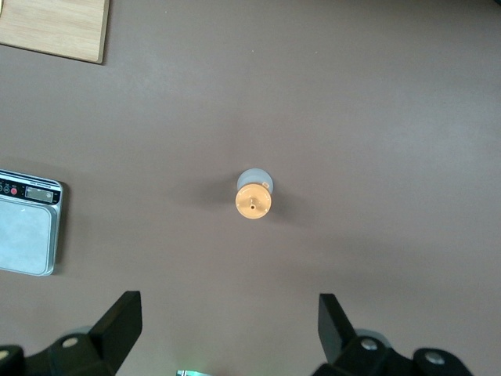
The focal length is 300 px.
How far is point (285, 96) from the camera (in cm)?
57.6
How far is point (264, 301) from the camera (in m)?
0.643
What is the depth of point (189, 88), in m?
0.577
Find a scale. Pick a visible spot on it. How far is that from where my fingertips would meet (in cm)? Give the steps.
Where the fingertips would meet: pixel (232, 299), depth ≈ 16.4 cm
Scale: pixel (30, 199), depth ≈ 59.4 cm
Ahead = object depth − fingertip depth = 59.4 − 16.4 = 43.0 cm
Right of the fingertips ≈ -42.9 cm
Down from the fingertips ≈ -4.0 cm
Straight-line distance = √(ahead² + right² + down²) = √(43.0² + (-42.9)² + (-4.0)²) = 60.9 cm
